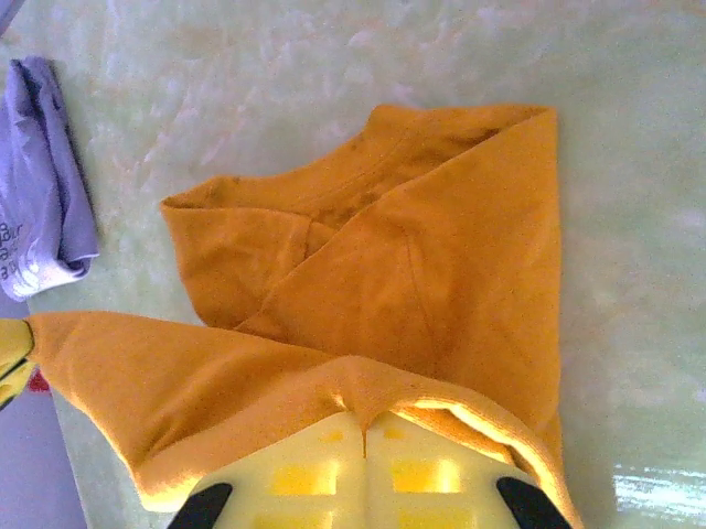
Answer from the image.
Seen from the camera, the lavender t-shirt located at column 39, row 209 lies at a depth of thirty-nine centimetres.
Pixel column 640, row 414 appears at a camera distance of sixteen centimetres.
From the viewpoint of this photo, pixel column 510, row 425 is eleven centimetres away.
